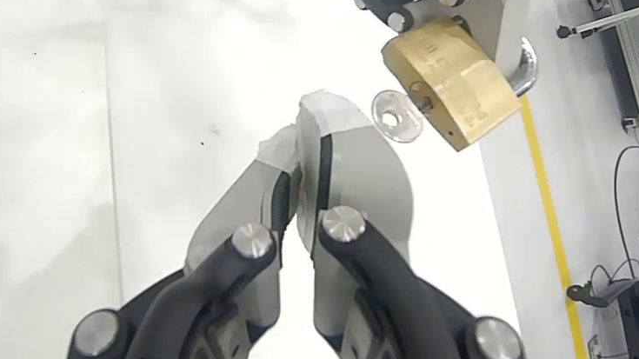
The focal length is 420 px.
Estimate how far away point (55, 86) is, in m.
0.27
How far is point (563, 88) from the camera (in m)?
2.27
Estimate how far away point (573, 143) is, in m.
2.20
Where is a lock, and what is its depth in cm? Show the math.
Location: (450, 83)
Edges: (413, 29), (490, 130)
Size in the image = √((490 - 413)² + (130 - 29)²) = 127 px
Real size ≈ 4.7 cm
Distance = focal length × real size / size in the image = 420 × 4.7 / 127 = 15.5 cm
